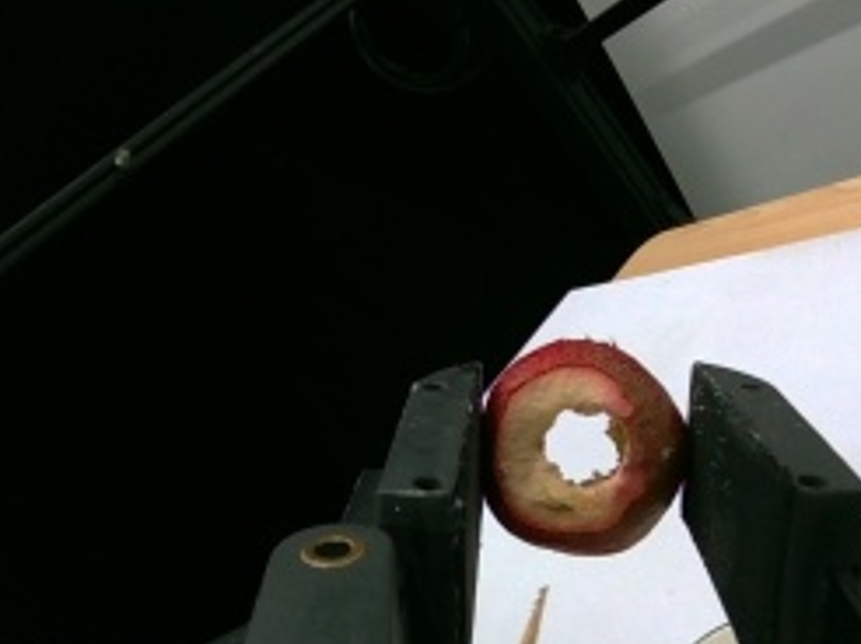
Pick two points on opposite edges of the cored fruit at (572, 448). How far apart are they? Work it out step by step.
Real size ≈ 2.3 cm
Opposite edges: (488, 448), (684, 448)
Apparent size = 684 - 488 = 196 px
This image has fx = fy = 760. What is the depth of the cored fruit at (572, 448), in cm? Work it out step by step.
Distance = focal length * real size / apparent size = 760 * 2.3 / 196 = 8.9 cm
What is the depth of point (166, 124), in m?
1.128
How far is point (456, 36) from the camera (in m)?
1.385
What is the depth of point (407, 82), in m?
1.342
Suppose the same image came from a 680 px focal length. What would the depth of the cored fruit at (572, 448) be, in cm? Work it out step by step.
Distance = focal length * real size / apparent size = 680 * 2.3 / 196 = 8.0 cm
